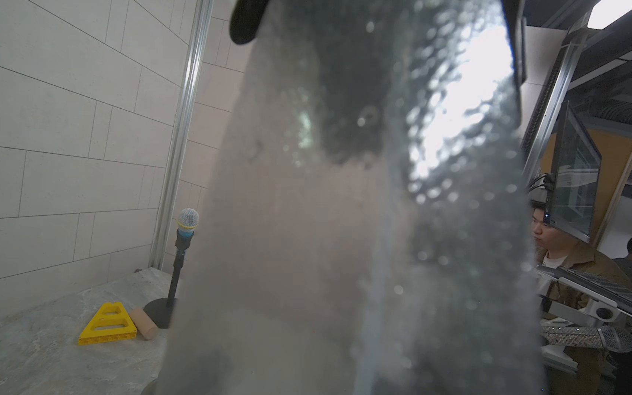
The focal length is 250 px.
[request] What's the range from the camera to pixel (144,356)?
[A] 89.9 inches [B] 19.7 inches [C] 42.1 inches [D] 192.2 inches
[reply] B
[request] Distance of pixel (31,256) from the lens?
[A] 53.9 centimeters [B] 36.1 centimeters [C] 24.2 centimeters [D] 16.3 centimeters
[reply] A
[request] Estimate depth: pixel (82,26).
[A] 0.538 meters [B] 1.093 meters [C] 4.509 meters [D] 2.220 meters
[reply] A
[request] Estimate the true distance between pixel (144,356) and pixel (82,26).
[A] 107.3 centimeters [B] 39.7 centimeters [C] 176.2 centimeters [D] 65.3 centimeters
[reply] D
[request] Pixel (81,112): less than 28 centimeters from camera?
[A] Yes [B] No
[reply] B
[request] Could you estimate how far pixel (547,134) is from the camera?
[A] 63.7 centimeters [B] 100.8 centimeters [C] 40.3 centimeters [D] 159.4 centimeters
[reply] A
